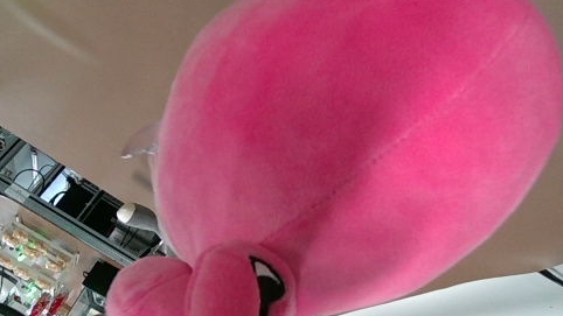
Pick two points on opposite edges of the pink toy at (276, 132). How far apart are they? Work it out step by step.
Real size ≈ 13.8 cm
Edges: (195, 40), (414, 289)
Apparent size = √((414 - 195)² + (289 - 40)²) = 332 px
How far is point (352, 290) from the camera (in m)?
0.170
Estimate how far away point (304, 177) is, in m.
0.160
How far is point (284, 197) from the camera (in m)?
0.159
